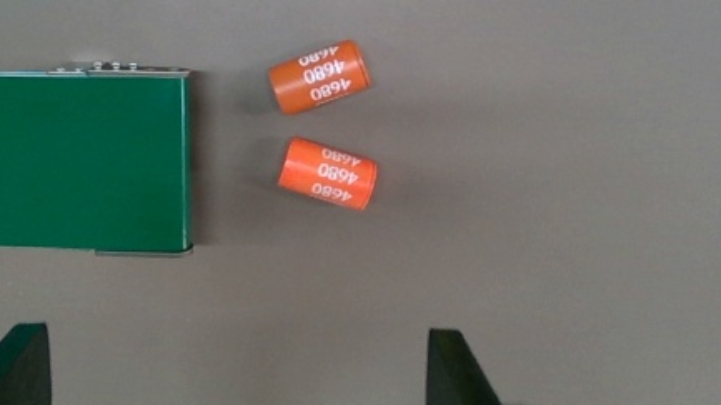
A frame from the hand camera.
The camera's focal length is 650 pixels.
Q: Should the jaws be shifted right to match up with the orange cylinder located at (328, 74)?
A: Yes
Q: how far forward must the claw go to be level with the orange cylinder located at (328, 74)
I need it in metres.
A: Roughly 0.393m ahead of the tips.
